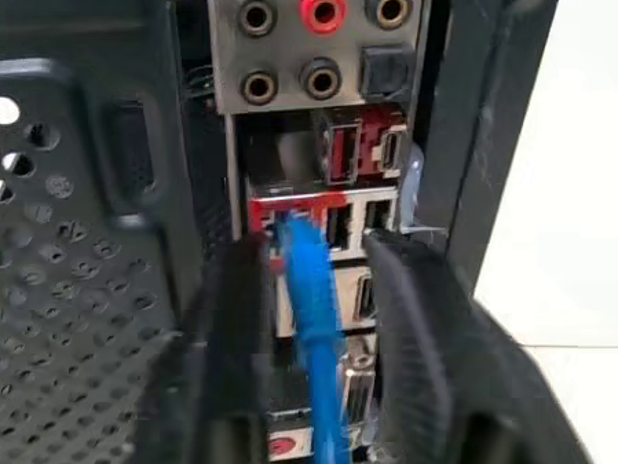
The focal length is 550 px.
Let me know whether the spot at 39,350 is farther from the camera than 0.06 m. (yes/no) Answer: Yes
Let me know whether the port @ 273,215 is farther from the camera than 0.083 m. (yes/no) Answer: Yes
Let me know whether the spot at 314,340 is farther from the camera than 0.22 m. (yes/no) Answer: No
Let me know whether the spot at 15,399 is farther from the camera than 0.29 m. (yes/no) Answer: No
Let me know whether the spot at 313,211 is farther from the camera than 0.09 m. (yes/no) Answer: Yes
